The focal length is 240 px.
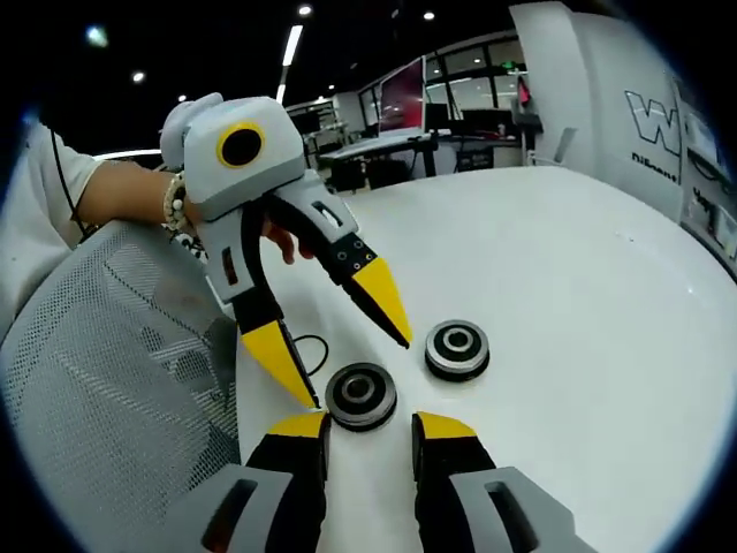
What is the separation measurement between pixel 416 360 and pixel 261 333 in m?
0.104

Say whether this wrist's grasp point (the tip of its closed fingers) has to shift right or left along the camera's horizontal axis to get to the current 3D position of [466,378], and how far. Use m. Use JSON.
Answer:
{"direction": "right", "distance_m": 0.056}

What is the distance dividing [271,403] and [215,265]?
0.102 m

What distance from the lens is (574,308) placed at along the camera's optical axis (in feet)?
0.537

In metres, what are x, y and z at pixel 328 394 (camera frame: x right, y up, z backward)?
(-0.025, -0.060, -0.134)

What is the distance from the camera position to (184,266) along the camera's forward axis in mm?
215

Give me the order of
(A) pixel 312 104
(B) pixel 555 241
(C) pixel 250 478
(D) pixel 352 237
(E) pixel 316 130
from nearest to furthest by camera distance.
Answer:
(C) pixel 250 478 → (D) pixel 352 237 → (B) pixel 555 241 → (E) pixel 316 130 → (A) pixel 312 104

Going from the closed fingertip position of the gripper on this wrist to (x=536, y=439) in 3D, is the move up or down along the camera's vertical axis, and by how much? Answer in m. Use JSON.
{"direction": "down", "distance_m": 0.023}

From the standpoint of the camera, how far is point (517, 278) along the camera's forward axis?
0.210 meters

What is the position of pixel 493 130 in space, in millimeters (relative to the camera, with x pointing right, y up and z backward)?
(1331, 1777, -1973)

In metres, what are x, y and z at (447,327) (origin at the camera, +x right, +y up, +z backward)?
(0.051, -0.023, -0.159)

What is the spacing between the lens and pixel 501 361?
147 millimetres

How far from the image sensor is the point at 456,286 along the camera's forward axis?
218mm

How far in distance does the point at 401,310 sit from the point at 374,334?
0.066 m

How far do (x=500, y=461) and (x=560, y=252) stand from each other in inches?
9.98

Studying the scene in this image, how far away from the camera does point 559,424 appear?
3.89 inches

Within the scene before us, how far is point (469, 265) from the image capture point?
0.240m

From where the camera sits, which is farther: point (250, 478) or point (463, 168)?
point (463, 168)

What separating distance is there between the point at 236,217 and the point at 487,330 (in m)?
0.192

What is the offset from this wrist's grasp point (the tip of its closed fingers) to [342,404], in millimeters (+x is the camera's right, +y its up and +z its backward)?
(-20, -1, -1)

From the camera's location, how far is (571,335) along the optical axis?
0.144 m

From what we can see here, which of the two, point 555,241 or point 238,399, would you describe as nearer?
point 238,399

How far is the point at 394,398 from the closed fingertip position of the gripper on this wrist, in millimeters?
10

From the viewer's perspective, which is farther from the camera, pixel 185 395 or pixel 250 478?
pixel 185 395

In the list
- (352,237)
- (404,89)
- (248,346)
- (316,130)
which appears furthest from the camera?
(316,130)

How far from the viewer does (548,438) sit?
95mm

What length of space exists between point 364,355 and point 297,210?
0.363 ft
